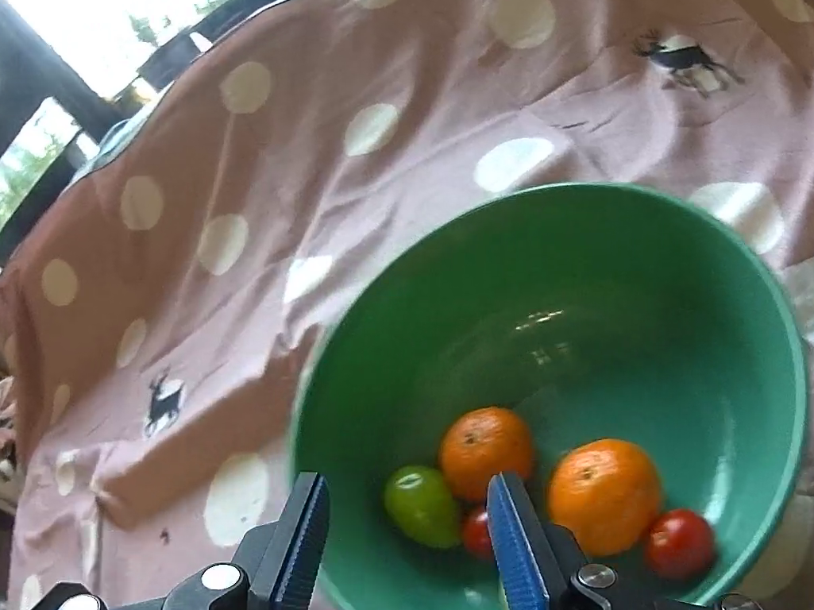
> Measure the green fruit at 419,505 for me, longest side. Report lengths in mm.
I make the green fruit at 419,505 about 44 millimetres.
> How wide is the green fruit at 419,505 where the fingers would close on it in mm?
I'd estimate 30 millimetres.
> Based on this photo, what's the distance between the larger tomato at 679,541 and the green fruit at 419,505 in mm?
Just about 112 millimetres.
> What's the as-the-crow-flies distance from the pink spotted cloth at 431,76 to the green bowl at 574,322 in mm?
Approximately 341 millimetres.
